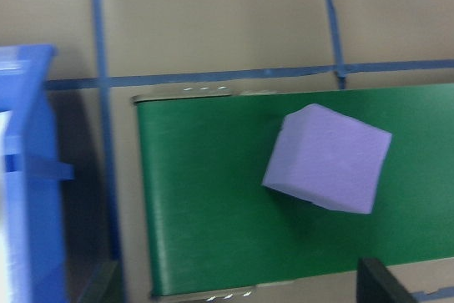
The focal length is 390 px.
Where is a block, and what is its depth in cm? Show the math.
Location: (328, 158)
Opposite edges: (276, 139), (378, 177)
Span in the image = √((378 − 276)² + (177 − 139)²) = 109 px
True span ≈ 8.1 cm
Distance from the camera = focal length × true span / span in the image = 390 × 8.1 / 109 = 29.0 cm
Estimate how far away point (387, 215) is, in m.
0.320
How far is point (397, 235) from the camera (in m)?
0.319
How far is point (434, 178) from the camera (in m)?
0.327
